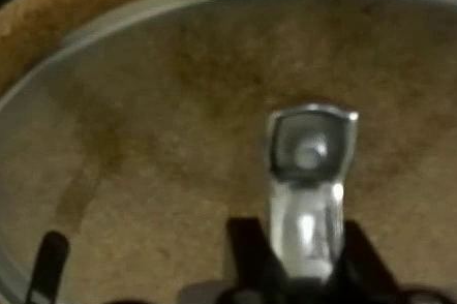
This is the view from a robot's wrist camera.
Need to know how long the arched metal handle is before moving on. Roughly is fine.
4 centimetres

What is the depth value of the arched metal handle? Roughly is fine.
15 centimetres

